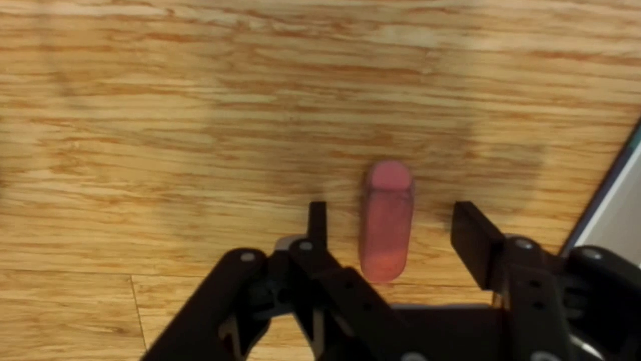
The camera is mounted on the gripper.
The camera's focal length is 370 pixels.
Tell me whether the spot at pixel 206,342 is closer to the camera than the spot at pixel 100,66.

yes

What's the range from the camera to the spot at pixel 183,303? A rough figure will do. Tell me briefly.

19 cm from the camera.

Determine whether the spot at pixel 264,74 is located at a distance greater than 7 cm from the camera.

yes

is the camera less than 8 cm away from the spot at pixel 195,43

no

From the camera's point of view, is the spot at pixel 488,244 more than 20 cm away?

no

